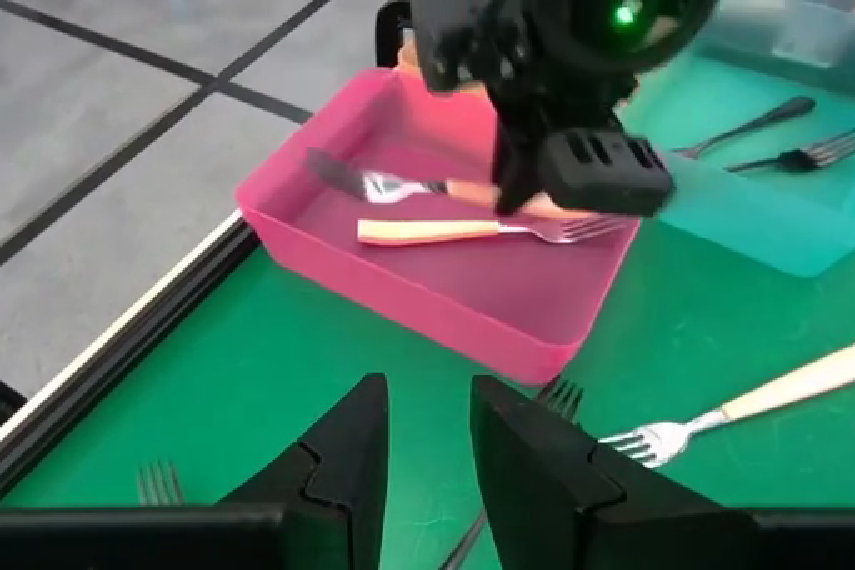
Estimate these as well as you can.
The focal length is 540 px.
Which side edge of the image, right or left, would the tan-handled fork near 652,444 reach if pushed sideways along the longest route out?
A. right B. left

B

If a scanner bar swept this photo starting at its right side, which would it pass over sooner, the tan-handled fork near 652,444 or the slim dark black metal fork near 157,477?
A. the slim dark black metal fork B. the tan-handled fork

B

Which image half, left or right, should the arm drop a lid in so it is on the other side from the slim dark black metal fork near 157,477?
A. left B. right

B

